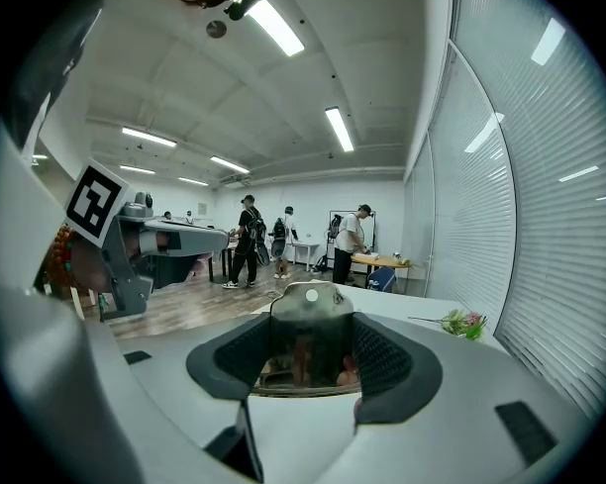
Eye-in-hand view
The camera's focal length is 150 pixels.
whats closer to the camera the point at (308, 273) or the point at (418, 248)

the point at (418, 248)

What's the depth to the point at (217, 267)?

approximately 3.95 meters

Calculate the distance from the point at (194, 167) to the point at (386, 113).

approximately 7.00 meters

